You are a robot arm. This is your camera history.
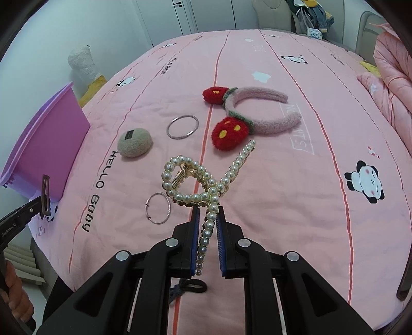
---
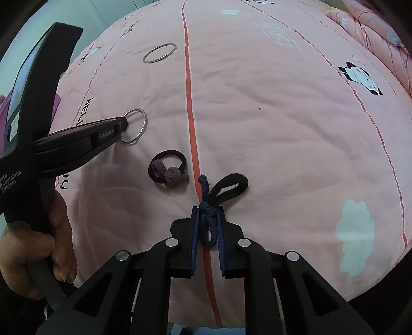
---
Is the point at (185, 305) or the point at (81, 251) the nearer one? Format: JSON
{"result": "point at (185, 305)"}
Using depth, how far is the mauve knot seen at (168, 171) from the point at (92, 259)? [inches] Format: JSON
{"result_in": 5.5}
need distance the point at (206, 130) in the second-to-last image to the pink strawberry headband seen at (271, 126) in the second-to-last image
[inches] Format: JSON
{"result_in": 4.9}
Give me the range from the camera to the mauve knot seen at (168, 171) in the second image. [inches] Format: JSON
{"result_in": 5.1}
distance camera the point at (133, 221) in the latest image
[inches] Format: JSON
{"result_in": 5.3}
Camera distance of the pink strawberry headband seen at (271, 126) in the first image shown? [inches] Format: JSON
{"result_in": 10.0}
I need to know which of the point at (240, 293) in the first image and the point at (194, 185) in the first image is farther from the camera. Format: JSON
{"result": "point at (194, 185) in the first image"}
